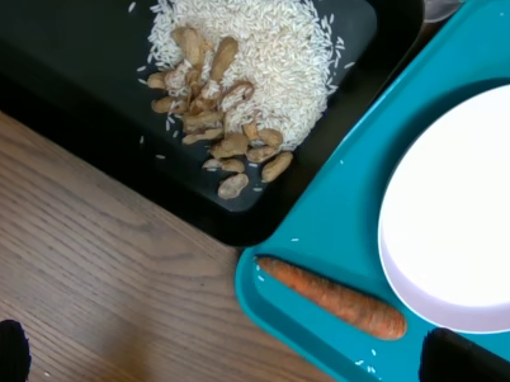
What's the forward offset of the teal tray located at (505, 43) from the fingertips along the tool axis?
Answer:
About 220 mm.
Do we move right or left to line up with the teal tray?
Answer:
Right.
